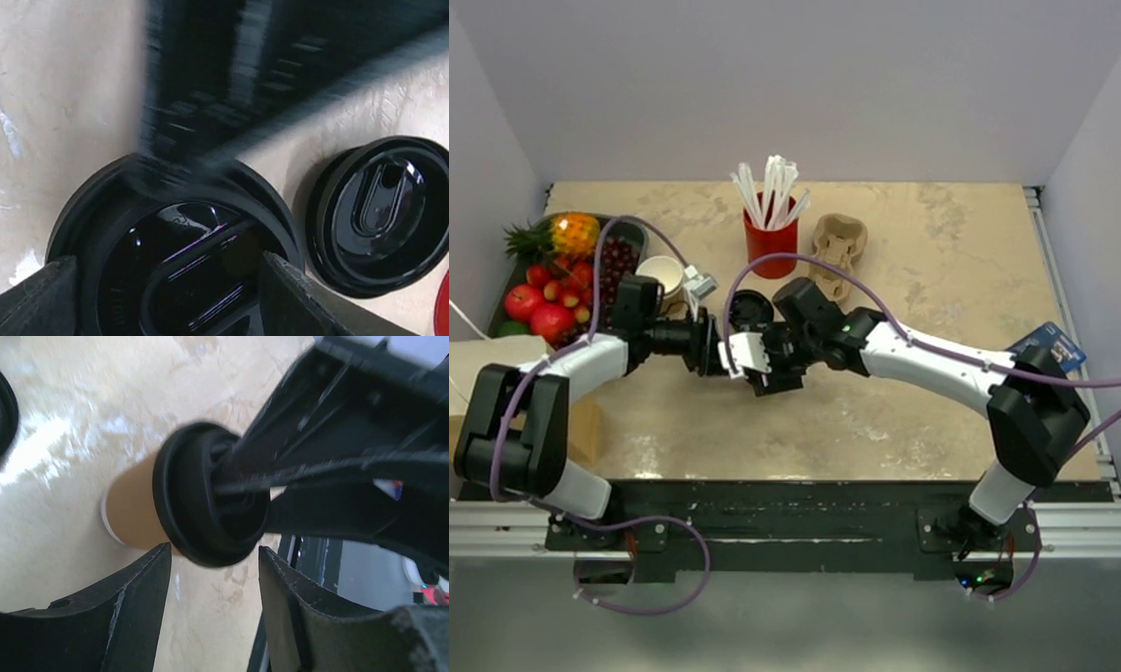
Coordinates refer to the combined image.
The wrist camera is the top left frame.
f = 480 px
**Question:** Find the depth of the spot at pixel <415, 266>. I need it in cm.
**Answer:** 29

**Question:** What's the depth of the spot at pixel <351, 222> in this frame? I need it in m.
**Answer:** 0.28

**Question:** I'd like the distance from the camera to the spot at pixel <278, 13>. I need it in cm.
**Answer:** 10

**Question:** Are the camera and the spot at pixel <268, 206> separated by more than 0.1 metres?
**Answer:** yes

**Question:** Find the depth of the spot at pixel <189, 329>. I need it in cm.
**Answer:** 14

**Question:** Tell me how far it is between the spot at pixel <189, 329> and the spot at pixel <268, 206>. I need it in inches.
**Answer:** 2

